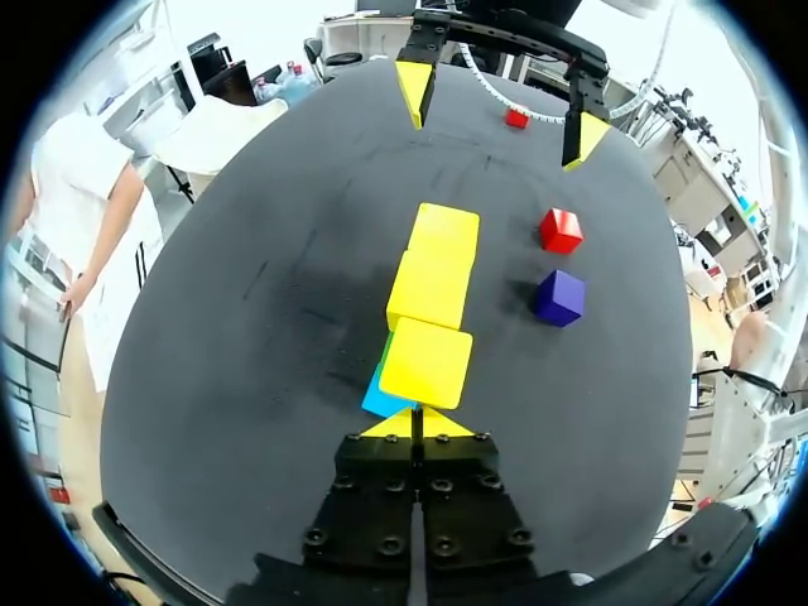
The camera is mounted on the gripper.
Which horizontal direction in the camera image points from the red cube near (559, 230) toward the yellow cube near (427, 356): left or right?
Left
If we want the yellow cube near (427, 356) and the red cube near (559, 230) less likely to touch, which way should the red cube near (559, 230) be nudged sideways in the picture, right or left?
Right
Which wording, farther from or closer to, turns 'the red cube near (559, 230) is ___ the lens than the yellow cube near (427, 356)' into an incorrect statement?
Closer to
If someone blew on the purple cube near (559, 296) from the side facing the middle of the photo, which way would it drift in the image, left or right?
Right
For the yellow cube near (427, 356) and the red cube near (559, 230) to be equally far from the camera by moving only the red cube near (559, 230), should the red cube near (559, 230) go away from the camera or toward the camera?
Toward the camera
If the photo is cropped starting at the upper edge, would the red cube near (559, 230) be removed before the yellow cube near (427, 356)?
Yes
